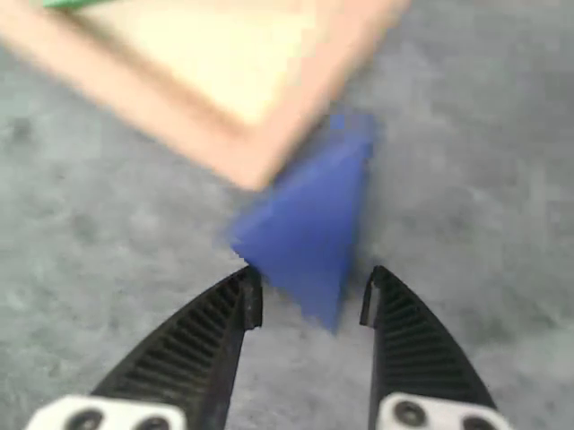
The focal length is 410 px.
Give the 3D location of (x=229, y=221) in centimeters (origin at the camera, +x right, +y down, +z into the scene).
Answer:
(-1.5, 0.3, 11.8)

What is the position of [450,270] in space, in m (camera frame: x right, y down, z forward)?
(0.051, 0.018, 0.124)

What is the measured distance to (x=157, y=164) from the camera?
11.0cm

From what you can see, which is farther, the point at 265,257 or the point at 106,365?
the point at 106,365

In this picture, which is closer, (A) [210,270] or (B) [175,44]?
(B) [175,44]

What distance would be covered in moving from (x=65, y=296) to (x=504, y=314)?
0.14 m

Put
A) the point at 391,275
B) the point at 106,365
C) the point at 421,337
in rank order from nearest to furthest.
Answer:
the point at 421,337 < the point at 391,275 < the point at 106,365

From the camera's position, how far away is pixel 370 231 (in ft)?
0.39

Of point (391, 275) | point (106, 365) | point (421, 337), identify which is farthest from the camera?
point (106, 365)

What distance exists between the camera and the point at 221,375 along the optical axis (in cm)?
8.9

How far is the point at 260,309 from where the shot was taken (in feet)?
0.39

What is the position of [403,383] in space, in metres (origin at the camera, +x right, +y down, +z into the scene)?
(0.024, 0.035, 0.082)

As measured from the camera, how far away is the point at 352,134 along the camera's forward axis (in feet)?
0.35

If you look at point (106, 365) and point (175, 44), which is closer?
point (175, 44)

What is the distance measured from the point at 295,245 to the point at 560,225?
2.99 inches

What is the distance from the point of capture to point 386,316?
0.333 feet

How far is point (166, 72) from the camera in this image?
0.320 feet

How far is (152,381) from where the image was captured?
81 mm

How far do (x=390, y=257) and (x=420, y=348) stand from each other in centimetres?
3.6

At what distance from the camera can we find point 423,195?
114 millimetres

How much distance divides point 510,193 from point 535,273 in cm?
3.0

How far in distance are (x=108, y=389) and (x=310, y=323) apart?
70 mm

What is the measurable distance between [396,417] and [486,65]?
0.08 metres
